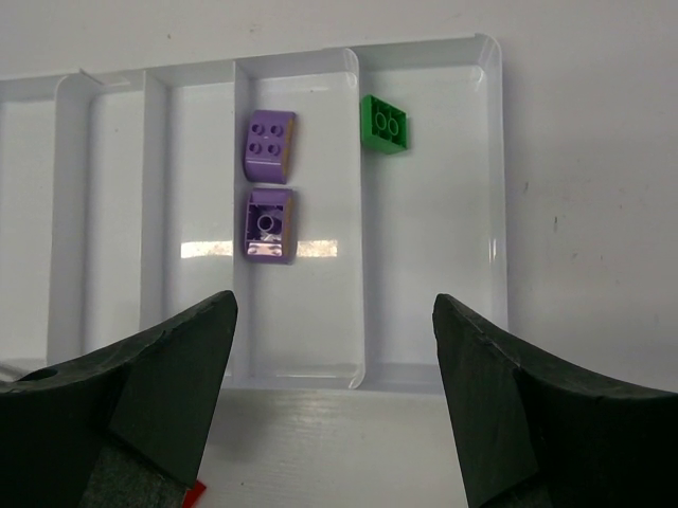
- What lateral offset do the fingertips have to make up to be aligned with the tray at [125, 187], in centimeters?
= left: 19.9
- What lateral offset do the fingertips have to make up to be aligned with the green brick at [382, 121], in centimeters?
= right: 3.1
- What lateral offset do the fingertips have to make up to be aligned with the small purple brick at [269, 132], in centimeters?
= left: 6.0
- Along the gripper's pointing direction, would the tray at [125, 187] lie beyond a 9 centimeters advance? True or false?
= true
- By how much should the gripper move forward to bring its tips level with the small purple brick at [269, 132], in centimeters?
= 21.0
